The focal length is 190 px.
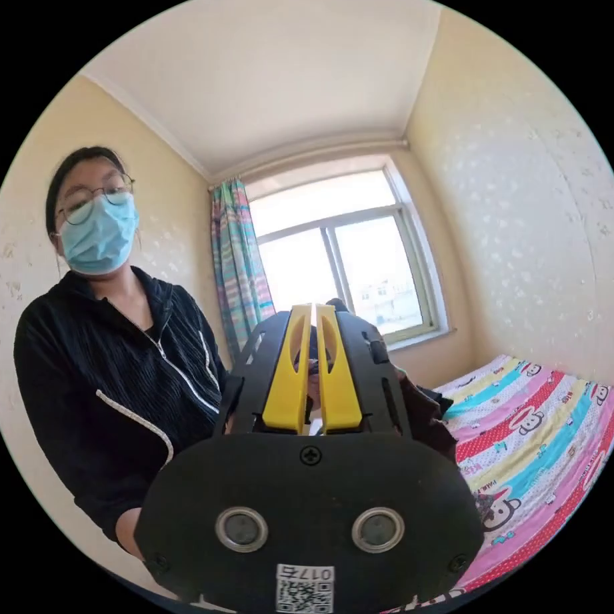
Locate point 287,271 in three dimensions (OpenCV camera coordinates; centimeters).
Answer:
(-18.6, -32.7, 170.2)

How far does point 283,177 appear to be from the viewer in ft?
5.09

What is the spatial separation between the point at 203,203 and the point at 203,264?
0.64 meters

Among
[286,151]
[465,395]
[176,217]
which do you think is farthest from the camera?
[286,151]

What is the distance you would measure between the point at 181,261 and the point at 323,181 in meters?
1.56

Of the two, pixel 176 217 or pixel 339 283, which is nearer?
pixel 176 217

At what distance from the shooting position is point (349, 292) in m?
1.63

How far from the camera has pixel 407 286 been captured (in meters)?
1.58

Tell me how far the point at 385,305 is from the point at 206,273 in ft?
5.14

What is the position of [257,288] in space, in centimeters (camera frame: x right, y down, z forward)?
(-39.4, -14.9, 144.9)

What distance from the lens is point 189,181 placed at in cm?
122.1

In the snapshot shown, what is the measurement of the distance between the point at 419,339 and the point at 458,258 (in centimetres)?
80.3

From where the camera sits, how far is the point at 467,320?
1252mm

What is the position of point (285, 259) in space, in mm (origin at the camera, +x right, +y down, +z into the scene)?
(-208, -450, 1709)

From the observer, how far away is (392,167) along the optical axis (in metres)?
1.44

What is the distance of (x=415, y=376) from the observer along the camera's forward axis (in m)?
1.33

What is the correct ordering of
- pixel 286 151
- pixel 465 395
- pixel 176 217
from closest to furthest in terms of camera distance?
1. pixel 465 395
2. pixel 176 217
3. pixel 286 151

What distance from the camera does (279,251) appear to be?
1.72 m

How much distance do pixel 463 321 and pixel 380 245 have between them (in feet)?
3.36

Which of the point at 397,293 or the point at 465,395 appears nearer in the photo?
the point at 465,395

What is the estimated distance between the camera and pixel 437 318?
4.713ft

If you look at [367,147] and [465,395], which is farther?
[367,147]

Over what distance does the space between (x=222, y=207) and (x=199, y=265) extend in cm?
62.0
